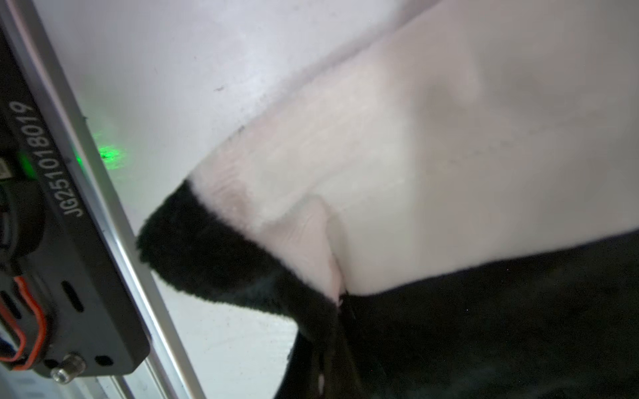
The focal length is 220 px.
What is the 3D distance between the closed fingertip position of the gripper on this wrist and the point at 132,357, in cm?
9.3

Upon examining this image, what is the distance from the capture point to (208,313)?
0.105 m

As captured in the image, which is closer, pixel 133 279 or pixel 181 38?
pixel 181 38

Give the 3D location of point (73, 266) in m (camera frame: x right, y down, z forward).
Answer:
(-0.105, 0.028, 0.096)

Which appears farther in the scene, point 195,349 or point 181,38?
point 195,349

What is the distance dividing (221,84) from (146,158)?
4.3 cm

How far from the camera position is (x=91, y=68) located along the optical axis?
82mm

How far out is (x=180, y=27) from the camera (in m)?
0.074

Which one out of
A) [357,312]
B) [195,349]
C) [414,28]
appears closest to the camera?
[414,28]

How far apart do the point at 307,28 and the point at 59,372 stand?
174 mm

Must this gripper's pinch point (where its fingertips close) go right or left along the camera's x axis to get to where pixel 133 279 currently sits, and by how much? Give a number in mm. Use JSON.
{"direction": "left", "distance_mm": 88}

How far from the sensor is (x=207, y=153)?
0.084 metres

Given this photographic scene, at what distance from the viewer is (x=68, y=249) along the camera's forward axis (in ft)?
0.307

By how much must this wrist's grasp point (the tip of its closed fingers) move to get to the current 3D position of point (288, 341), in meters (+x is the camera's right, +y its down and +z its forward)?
(-0.014, 0.012, 0.007)

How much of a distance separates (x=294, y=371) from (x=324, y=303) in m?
0.023

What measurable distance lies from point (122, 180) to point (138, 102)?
0.032 metres

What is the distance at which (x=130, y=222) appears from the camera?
0.098 m

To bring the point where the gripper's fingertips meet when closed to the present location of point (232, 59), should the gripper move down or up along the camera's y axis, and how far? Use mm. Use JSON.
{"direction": "up", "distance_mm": 93}

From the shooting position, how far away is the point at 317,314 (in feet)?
0.264

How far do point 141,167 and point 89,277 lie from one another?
0.053 m

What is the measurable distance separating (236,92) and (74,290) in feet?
0.363

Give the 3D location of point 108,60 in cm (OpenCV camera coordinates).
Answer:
(-7.6, -4.6, 8.1)

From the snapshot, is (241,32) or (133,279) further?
(133,279)

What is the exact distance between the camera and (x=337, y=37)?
2.66 inches

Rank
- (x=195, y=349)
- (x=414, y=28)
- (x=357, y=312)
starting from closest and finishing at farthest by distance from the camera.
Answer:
(x=414, y=28), (x=357, y=312), (x=195, y=349)

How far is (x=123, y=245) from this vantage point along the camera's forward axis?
10.1 centimetres

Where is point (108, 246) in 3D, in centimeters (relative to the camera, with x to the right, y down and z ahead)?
(-9.6, 2.1, 10.2)
